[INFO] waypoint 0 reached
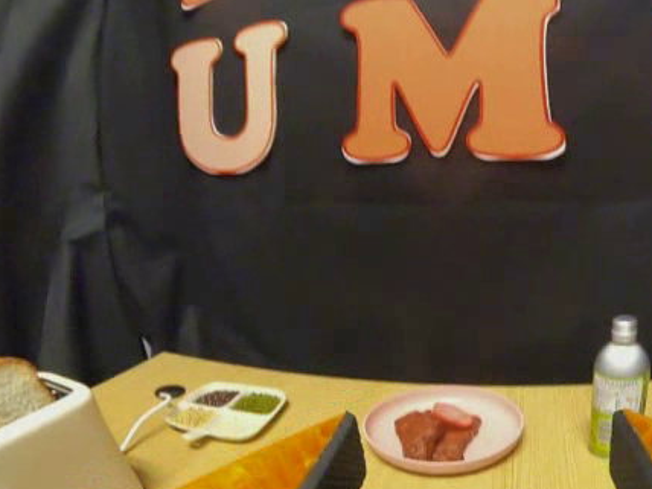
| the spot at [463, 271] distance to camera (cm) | 79 |
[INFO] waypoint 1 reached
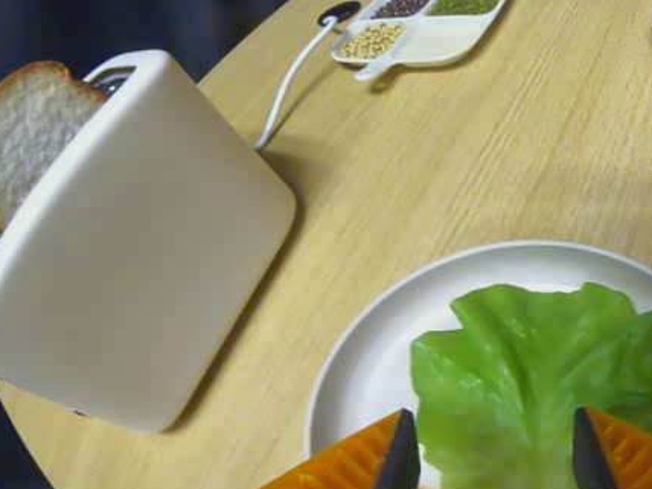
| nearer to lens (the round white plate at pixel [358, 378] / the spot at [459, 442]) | spot at [459, 442] |
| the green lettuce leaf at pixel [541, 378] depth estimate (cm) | 18 |
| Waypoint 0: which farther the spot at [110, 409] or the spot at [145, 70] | spot at [145, 70] |
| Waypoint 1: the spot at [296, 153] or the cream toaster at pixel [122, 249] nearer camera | cream toaster at pixel [122, 249] |
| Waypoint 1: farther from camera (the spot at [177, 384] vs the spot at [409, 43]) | spot at [409, 43] |
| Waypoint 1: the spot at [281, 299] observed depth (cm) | 33 |
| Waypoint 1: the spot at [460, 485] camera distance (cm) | 18 |
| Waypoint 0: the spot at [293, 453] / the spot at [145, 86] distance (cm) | 118 |
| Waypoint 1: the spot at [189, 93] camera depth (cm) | 26 |
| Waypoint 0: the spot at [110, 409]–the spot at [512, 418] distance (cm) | 61 |
